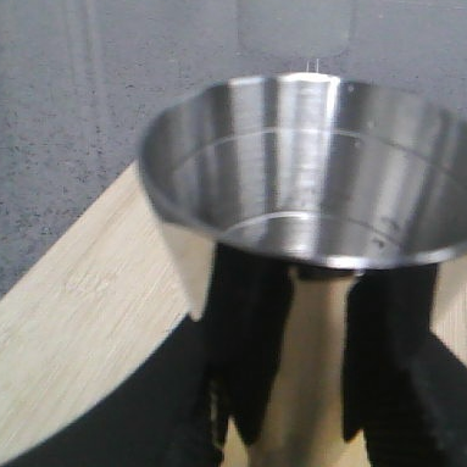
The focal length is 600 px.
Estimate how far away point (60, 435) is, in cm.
6.1
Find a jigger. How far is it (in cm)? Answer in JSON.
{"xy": [321, 196], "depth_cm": 11.9}
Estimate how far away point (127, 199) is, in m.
0.294
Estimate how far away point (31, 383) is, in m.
0.198
